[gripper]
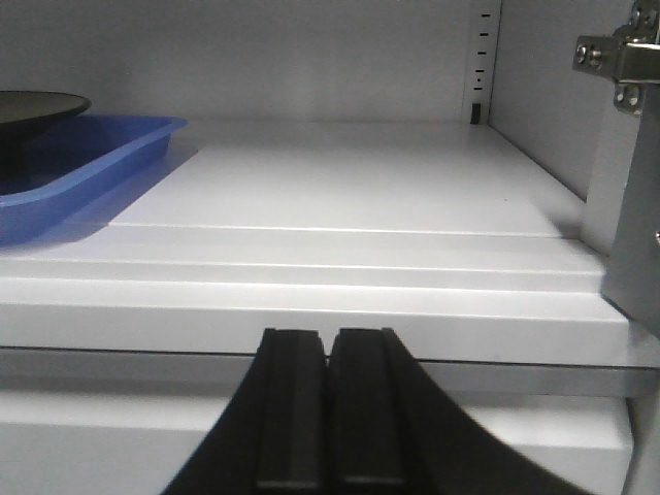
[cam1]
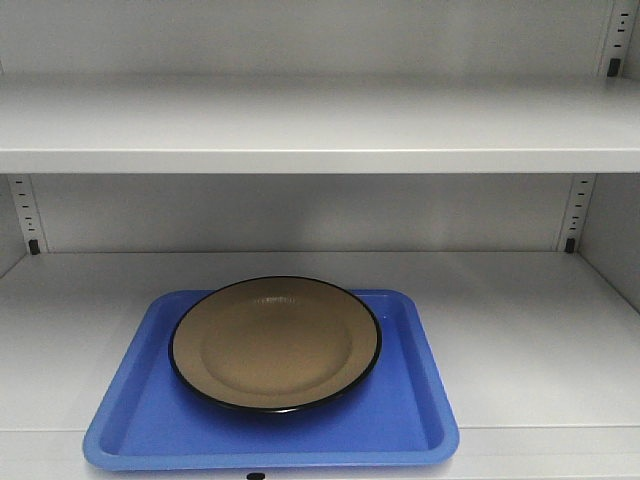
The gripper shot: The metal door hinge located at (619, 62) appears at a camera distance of 8 inches.
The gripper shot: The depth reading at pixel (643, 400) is 9 inches.
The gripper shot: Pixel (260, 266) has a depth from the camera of 10 inches.
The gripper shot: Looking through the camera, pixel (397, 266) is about 10 inches away.
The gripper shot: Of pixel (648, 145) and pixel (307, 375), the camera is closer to pixel (307, 375).
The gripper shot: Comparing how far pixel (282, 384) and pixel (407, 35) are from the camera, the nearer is pixel (282, 384).
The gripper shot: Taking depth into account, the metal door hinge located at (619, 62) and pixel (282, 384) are 7 inches apart.
